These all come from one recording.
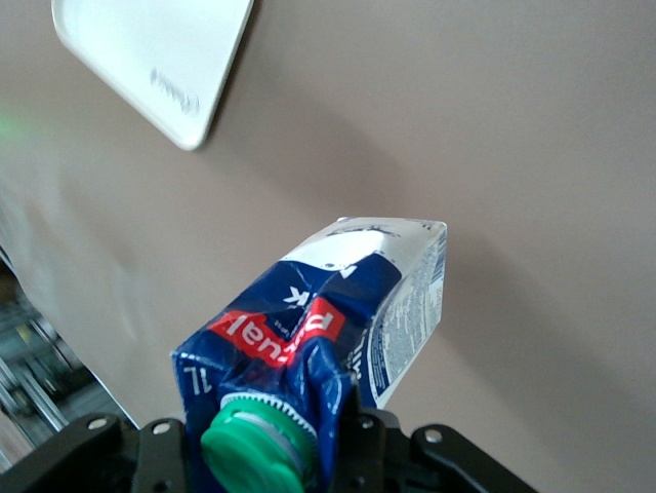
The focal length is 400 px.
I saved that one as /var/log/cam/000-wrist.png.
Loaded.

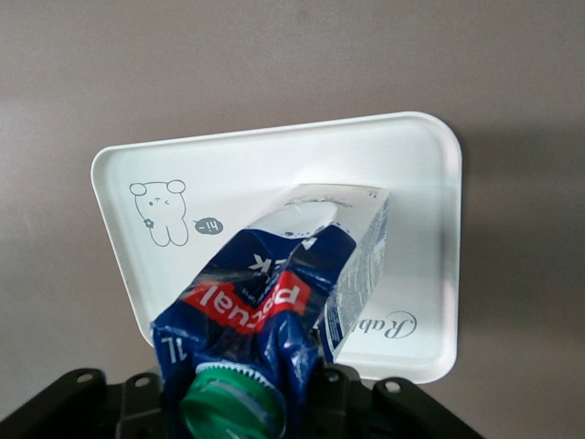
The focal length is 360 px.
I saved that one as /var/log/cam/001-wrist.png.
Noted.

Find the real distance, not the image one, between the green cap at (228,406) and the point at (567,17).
25.0 centimeters

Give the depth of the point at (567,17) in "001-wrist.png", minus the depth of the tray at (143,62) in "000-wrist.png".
-29.8 centimeters

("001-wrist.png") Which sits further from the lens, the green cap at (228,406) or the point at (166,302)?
The point at (166,302)

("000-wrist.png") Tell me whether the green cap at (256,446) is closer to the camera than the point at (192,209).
Yes

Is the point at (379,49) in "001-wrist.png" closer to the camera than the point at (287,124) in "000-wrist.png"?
Yes

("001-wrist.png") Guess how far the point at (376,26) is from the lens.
21.8 centimeters

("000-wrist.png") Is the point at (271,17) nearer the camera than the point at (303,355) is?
No

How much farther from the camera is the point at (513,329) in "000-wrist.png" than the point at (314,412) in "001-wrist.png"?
27.1 centimeters

